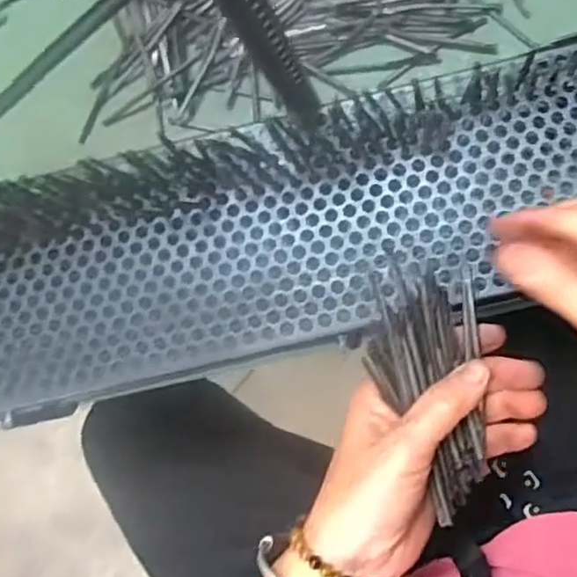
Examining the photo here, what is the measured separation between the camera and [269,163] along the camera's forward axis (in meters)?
0.375

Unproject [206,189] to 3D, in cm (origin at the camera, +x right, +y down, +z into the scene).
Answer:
(-4.6, -6.3, 38.9)

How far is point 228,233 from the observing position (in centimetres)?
38.6

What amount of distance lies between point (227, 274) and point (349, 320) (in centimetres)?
8.1

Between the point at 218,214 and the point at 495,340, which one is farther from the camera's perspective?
the point at 218,214

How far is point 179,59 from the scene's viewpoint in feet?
1.592

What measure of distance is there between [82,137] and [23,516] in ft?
3.058

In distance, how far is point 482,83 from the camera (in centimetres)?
34.6

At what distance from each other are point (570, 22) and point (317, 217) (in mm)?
246

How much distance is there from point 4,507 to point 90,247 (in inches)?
38.65

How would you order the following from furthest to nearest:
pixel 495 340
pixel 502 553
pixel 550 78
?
1. pixel 502 553
2. pixel 550 78
3. pixel 495 340

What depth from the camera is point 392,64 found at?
443mm

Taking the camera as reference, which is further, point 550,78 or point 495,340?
point 550,78

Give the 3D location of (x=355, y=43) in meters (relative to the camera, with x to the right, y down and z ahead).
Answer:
(0.055, -0.189, 0.450)

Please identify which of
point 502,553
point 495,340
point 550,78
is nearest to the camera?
point 495,340

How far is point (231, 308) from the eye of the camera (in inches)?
15.07

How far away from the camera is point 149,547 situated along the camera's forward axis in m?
0.607

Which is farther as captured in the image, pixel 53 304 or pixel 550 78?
pixel 53 304

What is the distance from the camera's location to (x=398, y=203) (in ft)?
1.170

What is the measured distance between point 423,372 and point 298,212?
5.21 inches

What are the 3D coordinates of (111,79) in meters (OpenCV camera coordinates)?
(-0.132, -0.167, 0.501)

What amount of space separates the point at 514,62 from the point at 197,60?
252 mm

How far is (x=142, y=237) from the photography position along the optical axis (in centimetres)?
40.2
